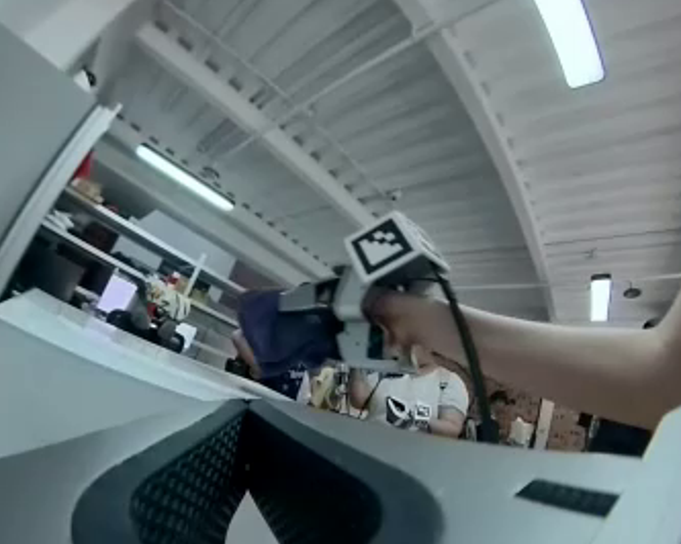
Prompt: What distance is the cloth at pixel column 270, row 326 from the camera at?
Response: Approximately 37 centimetres.

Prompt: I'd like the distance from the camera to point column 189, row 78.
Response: Approximately 184 centimetres.

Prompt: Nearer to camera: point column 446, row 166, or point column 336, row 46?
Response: Point column 336, row 46.

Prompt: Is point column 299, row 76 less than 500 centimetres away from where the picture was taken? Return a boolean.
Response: True

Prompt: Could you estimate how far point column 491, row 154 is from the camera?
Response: Approximately 200 centimetres.

